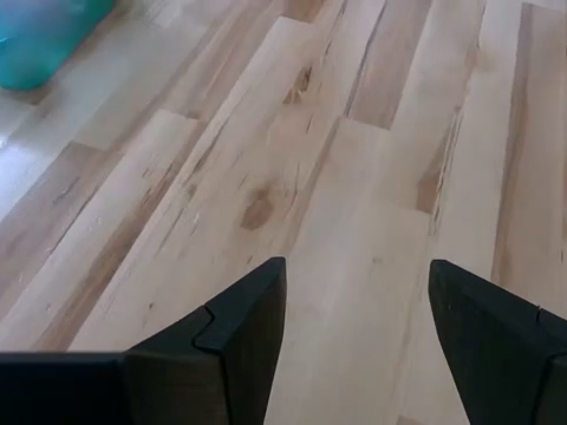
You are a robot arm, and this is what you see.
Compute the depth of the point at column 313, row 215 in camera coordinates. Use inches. 10.1in.
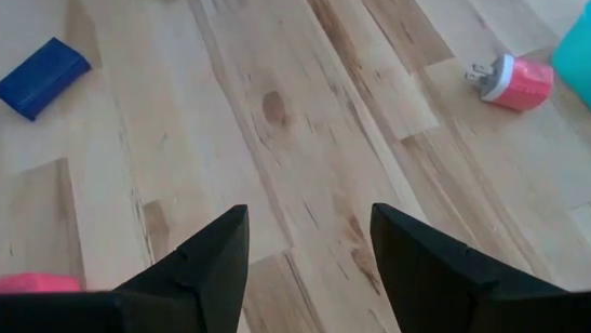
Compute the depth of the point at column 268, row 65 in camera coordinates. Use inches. 11.0in.
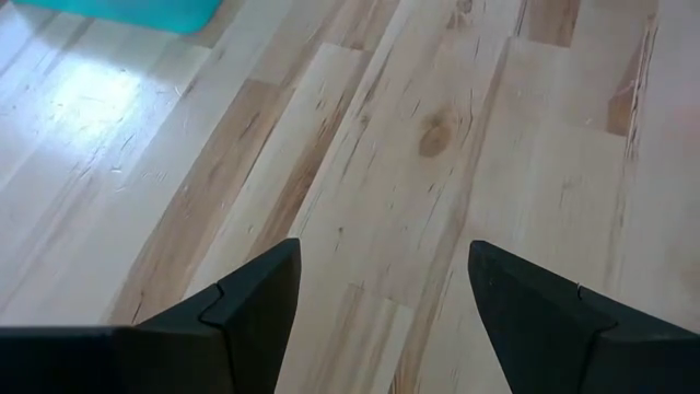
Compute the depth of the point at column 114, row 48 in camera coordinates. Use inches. 12.2in.
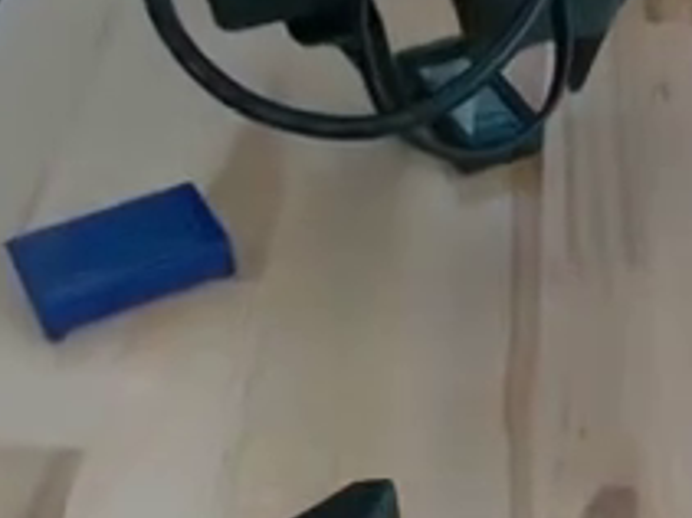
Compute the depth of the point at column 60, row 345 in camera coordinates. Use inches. 14.3in.
